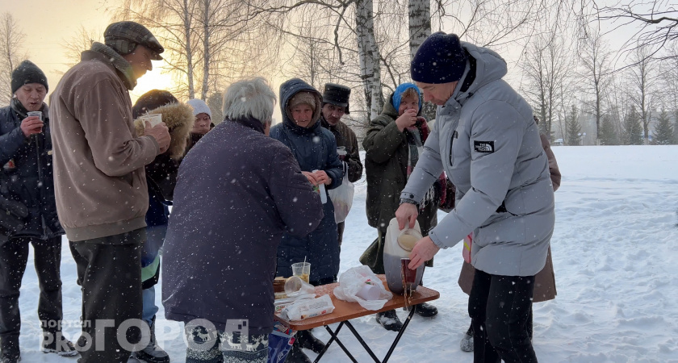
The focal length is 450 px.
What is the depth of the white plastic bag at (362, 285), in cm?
237.5
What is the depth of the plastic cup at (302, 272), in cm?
256.8
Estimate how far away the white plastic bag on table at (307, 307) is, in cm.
217.4
